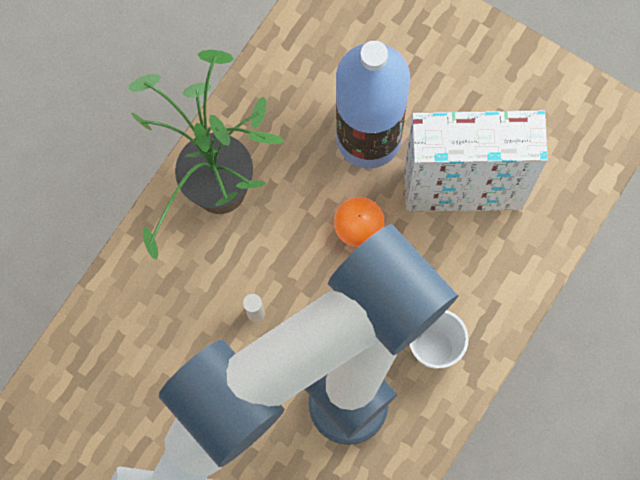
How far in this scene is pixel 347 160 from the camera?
183.2 centimetres

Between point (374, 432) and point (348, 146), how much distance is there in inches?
14.51

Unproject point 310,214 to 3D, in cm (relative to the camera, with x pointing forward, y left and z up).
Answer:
(181.6, 1.3, 3.4)

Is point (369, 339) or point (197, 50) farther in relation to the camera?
point (197, 50)

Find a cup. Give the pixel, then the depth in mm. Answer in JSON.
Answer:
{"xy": [441, 342], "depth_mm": 1769}

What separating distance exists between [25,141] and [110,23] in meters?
0.305

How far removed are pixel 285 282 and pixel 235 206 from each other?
0.120 meters

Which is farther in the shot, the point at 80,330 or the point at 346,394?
the point at 80,330

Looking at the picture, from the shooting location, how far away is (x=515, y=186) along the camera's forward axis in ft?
5.573

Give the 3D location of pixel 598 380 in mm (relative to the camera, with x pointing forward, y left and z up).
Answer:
(2653, -542, -273)

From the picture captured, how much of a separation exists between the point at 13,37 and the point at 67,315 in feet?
3.971

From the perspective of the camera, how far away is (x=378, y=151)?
5.764ft

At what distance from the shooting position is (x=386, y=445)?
1743 mm

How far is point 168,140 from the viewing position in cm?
278.0

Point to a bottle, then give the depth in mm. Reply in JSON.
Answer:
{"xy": [371, 104], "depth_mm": 1593}

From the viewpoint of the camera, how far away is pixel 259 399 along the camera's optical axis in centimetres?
118.9

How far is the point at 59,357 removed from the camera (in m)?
1.777

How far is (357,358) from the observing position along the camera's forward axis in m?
1.329

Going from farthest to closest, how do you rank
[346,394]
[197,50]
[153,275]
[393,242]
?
[197,50] → [153,275] → [346,394] → [393,242]
